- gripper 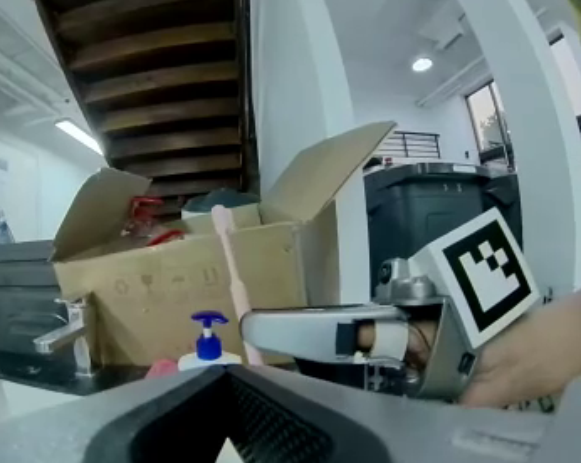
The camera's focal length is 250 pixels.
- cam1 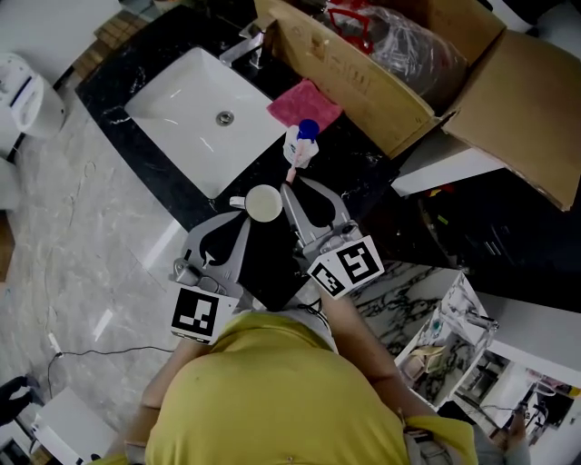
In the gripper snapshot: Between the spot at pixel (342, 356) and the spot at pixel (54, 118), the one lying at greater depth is the spot at pixel (54, 118).
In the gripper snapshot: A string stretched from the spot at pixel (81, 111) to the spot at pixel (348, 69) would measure 16.6 ft.
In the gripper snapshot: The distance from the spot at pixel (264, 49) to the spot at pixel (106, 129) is 4.3 ft.
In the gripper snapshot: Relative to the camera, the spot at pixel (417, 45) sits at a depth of 13.8 ft.
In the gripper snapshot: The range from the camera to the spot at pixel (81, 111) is 4.4 ft.
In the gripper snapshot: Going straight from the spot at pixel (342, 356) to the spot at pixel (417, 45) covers 19.3 ft.
